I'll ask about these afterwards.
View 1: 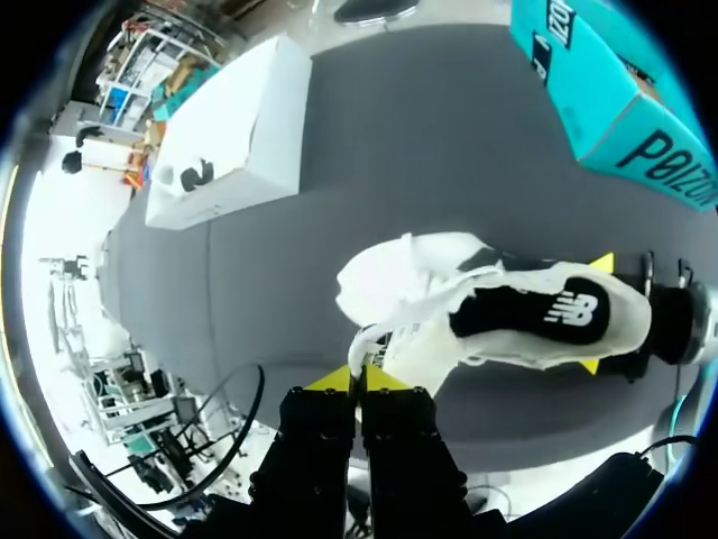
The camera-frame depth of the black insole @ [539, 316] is 17.4 centimeters.
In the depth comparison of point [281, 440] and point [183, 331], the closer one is point [281, 440].
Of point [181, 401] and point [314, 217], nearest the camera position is point [314, 217].
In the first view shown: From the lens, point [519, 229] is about 20.4 centimeters away.
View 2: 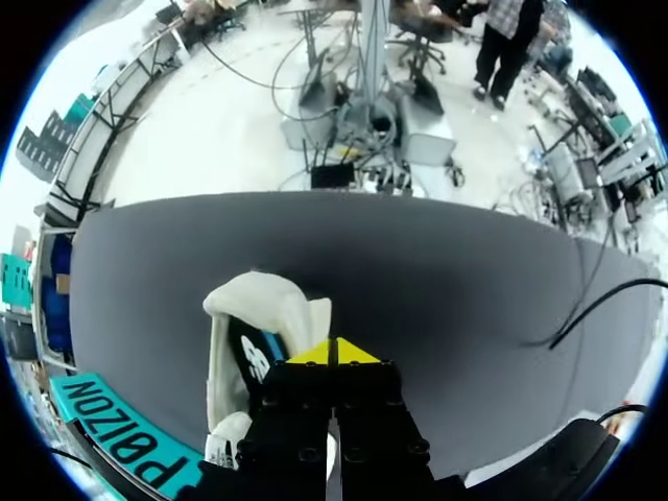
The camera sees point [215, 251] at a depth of 24.1 centimeters.
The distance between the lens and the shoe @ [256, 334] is 12.7 centimeters.
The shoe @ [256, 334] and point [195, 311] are 15.9 centimeters apart.
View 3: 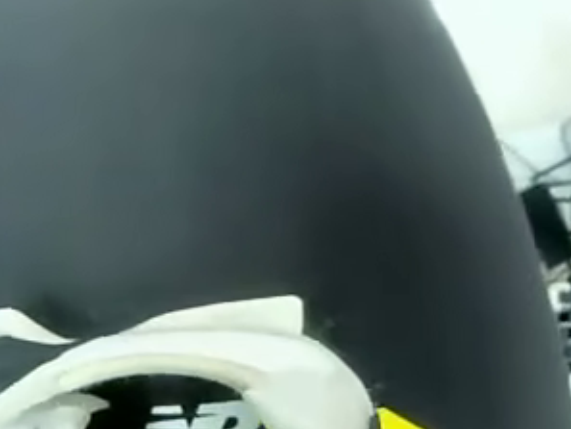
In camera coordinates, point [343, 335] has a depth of 19.3 centimeters.
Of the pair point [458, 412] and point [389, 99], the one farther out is point [389, 99].
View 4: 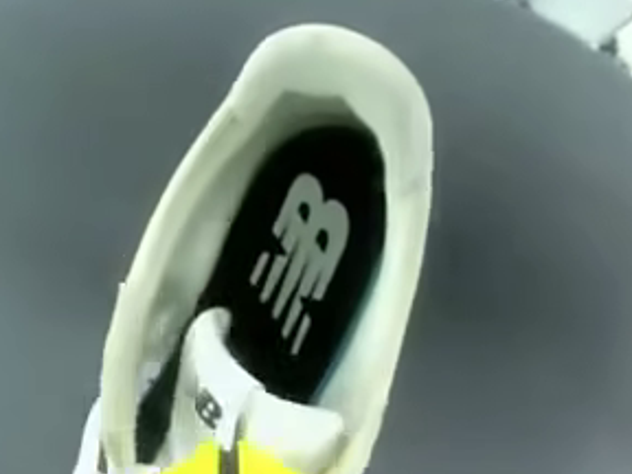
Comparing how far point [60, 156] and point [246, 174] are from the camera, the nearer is point [246, 174].
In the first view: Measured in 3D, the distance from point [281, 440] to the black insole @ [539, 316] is 22.5 centimeters.
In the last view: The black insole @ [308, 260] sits 15.9 centimeters from the camera.
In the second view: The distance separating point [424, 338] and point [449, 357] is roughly 4.1 centimeters.
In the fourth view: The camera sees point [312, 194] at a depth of 16.0 centimeters.
